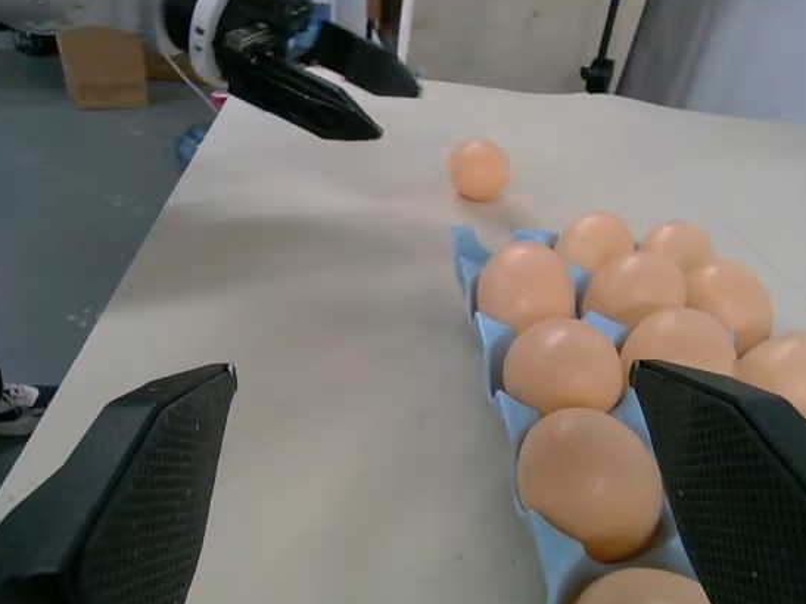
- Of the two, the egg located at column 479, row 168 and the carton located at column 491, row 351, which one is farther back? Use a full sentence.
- Given the egg located at column 479, row 168 and the carton located at column 491, row 351, the farther one from the lens is the egg.
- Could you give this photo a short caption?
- Robot grippers beside a tray of brown eggs
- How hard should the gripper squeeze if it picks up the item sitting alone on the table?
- Very gently, it could crack
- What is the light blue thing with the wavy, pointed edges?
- It is an egg tray.
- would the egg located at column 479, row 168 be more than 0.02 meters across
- Yep.
